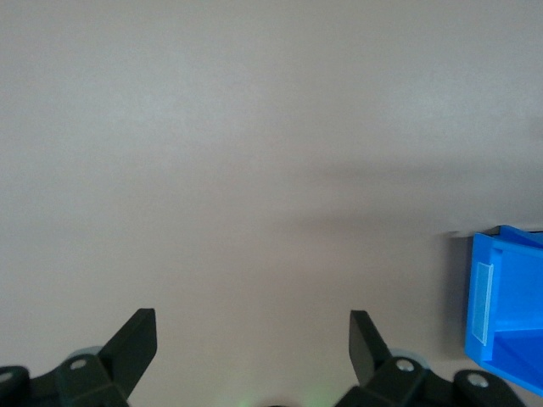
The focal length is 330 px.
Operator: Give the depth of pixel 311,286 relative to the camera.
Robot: 63.8 cm
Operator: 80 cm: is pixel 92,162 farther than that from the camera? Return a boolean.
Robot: False
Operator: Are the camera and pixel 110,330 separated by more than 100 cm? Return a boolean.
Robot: False
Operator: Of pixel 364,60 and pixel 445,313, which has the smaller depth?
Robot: Pixel 364,60
